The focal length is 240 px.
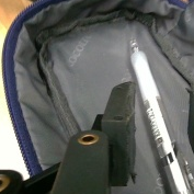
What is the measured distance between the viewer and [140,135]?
14.7cm

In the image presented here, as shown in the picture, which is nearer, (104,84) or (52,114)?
(52,114)

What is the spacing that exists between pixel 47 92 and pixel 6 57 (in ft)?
0.11

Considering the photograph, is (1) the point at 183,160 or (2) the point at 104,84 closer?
(1) the point at 183,160

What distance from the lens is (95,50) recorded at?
18.1cm

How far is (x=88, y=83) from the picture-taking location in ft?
0.55

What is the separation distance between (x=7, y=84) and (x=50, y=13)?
0.191 ft

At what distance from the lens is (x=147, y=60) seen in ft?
0.57

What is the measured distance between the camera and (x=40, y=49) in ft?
0.56

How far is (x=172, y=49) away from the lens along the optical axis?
0.18 m

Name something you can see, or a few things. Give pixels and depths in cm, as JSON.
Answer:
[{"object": "white pen", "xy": [152, 112], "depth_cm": 14.9}]

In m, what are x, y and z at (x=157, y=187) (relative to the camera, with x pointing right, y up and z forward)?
(0.034, -0.051, 0.131)

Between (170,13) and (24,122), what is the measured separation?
132 mm

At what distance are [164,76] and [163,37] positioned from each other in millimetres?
37

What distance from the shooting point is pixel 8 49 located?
135 mm

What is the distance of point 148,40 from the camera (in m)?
0.18

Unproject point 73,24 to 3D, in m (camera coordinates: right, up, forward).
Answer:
(-0.016, 0.054, 0.185)

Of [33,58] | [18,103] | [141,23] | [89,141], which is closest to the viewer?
[89,141]
